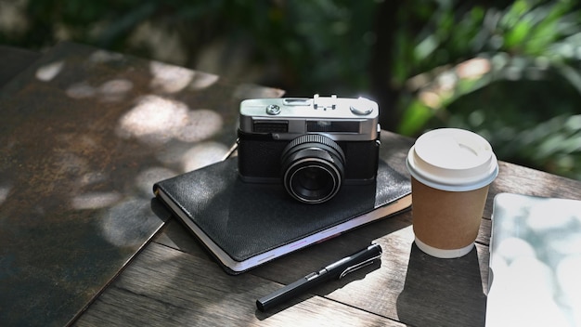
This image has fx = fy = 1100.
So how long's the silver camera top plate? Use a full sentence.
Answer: In real life, the silver camera top plate is about 13.8 centimetres long.
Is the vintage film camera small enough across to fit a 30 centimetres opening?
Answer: yep
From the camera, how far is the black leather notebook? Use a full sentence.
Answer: The range from the camera to the black leather notebook is 111.6 centimetres.
